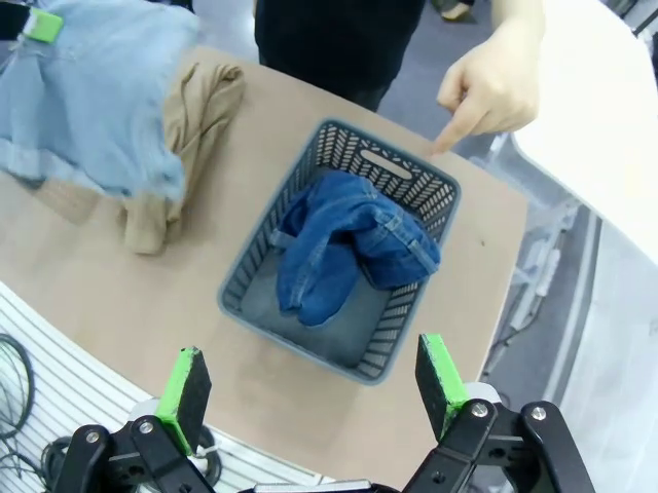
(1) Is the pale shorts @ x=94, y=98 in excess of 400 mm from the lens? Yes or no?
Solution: No
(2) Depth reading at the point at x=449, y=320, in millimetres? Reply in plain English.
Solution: The point at x=449, y=320 is at a depth of 579 mm.
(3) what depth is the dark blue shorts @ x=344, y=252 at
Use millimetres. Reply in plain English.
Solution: The dark blue shorts @ x=344, y=252 appears at a camera distance of 482 mm.
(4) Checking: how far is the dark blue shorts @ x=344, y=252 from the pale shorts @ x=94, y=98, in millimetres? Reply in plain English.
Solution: The distance separating the dark blue shorts @ x=344, y=252 and the pale shorts @ x=94, y=98 is roughly 344 mm.
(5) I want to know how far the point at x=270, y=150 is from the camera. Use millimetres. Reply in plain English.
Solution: The point at x=270, y=150 lies at roughly 608 mm from the camera.
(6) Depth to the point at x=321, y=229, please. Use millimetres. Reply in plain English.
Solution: The camera is separated from the point at x=321, y=229 by 422 mm.
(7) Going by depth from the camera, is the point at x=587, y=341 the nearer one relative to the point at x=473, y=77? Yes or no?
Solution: No
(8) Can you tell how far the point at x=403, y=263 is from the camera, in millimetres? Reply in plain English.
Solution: The camera sees the point at x=403, y=263 at a depth of 449 mm.
